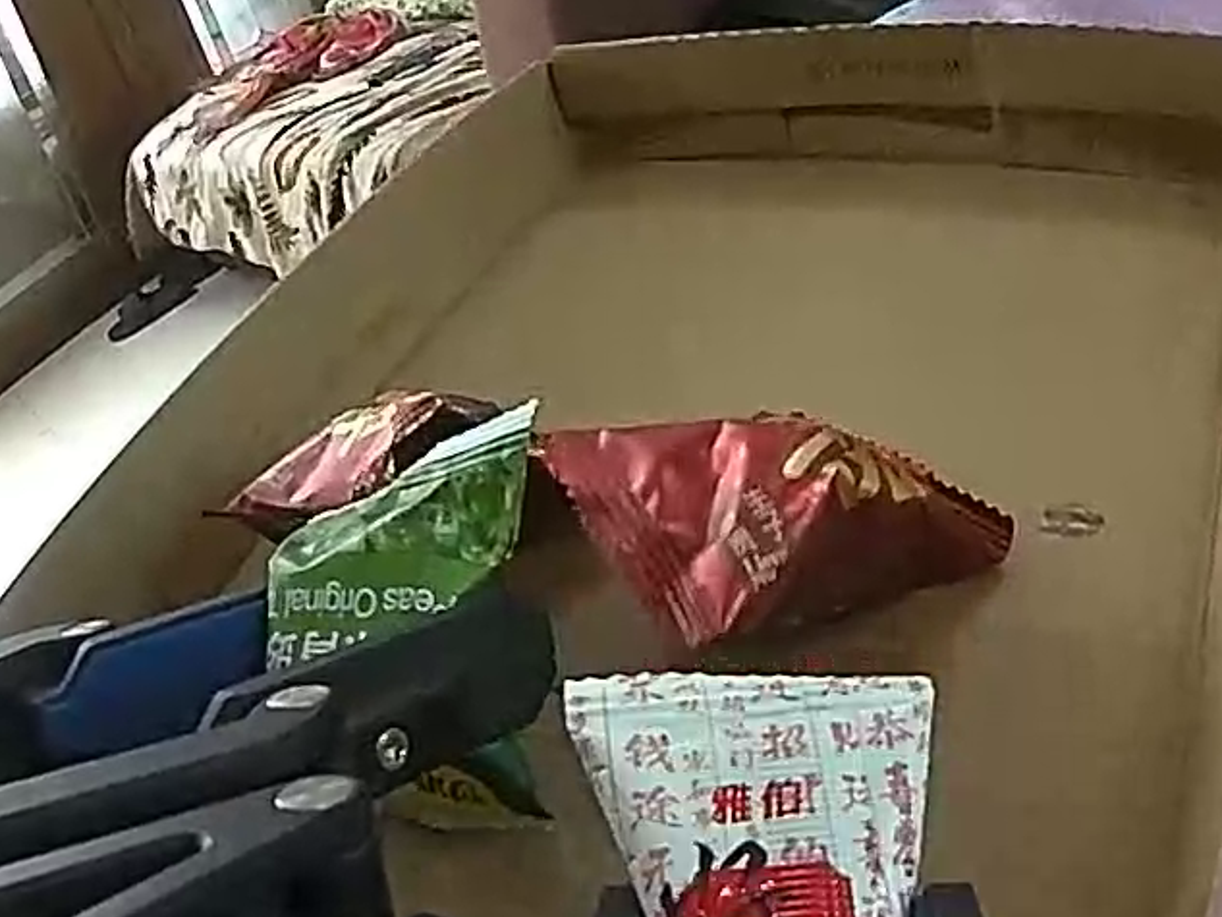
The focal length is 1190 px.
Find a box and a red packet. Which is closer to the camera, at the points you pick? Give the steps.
Box: pixel (1000, 250), depth ~ 26.5 cm
Red packet: pixel (775, 520), depth ~ 16.2 cm
Compare the depths: 16.2 < 26.5
Answer: red packet
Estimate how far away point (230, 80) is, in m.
2.188
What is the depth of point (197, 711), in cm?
15.3
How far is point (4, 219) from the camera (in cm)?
231.9
